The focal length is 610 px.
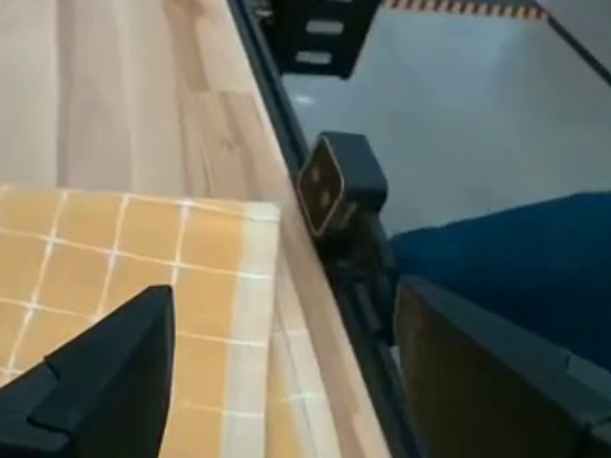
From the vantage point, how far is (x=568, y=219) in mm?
816

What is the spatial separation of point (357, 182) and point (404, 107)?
1.92m

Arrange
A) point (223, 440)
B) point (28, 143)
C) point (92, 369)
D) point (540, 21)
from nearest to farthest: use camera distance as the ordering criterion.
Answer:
1. point (92, 369)
2. point (223, 440)
3. point (28, 143)
4. point (540, 21)

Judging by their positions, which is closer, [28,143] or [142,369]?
[142,369]

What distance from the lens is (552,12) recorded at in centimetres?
302.0

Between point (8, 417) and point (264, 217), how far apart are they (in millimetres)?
297

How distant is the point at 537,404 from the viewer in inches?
2.69

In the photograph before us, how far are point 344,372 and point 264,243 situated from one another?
0.09 meters

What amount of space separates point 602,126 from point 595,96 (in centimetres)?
22.1

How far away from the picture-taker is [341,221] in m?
0.32

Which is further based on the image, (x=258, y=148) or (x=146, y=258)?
(x=258, y=148)

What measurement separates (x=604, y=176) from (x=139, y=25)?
2061mm

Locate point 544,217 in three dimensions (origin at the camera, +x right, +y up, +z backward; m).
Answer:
(0.306, 0.016, -0.831)

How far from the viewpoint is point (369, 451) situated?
0.28 meters

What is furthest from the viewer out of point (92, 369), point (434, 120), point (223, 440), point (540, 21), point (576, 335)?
point (540, 21)

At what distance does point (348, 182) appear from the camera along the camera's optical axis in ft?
1.03

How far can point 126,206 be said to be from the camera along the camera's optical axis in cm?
32.9

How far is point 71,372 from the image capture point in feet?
0.22

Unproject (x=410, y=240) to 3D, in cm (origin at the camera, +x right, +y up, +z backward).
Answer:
(14.2, -1.5, -87.4)

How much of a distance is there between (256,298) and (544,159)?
203.9 cm

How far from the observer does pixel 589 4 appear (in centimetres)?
321.5

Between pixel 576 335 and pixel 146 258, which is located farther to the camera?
pixel 576 335

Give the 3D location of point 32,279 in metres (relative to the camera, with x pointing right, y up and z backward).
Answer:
(-0.133, -0.025, -0.281)
